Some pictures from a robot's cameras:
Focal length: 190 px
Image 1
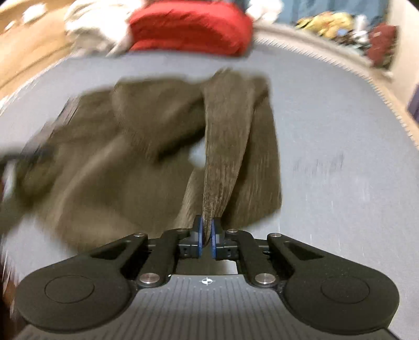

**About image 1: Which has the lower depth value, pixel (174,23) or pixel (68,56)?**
pixel (174,23)

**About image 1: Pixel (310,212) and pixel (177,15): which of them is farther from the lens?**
pixel (177,15)

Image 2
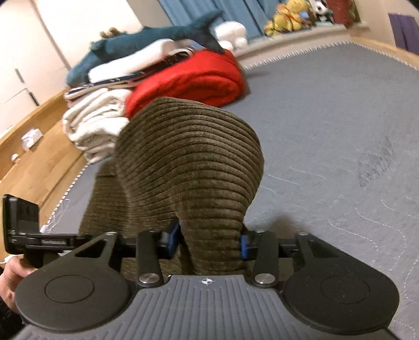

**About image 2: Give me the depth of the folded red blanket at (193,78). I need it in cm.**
76

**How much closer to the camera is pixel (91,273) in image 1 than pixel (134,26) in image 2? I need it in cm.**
95

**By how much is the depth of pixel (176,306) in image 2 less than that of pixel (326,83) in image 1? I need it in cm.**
57

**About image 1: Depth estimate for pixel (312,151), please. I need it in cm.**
36

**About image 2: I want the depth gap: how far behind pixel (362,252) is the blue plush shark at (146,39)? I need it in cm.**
63

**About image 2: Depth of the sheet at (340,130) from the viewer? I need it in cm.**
41

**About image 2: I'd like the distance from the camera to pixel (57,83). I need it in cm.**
115

